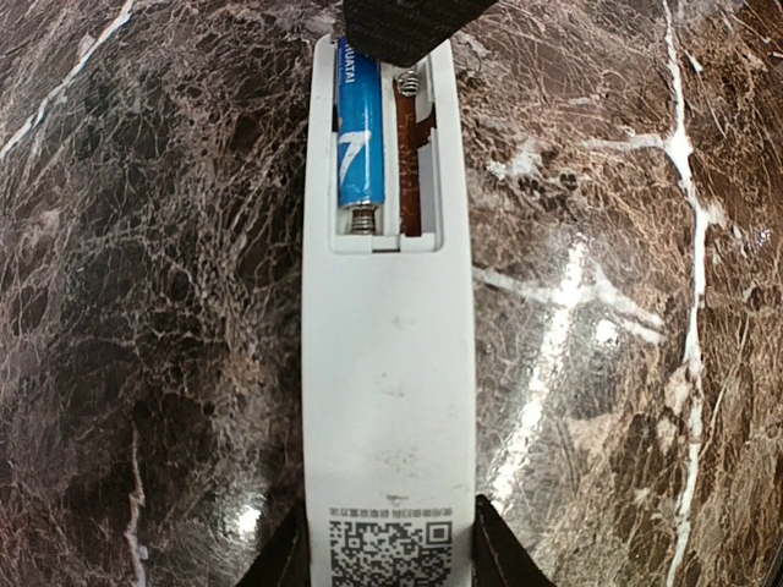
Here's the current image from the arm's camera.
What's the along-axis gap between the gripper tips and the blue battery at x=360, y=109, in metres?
Something like 0.03m.
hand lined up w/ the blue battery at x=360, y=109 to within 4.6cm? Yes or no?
No.
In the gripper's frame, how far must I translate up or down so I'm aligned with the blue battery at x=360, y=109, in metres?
It's 0.09m up in the gripper's frame.
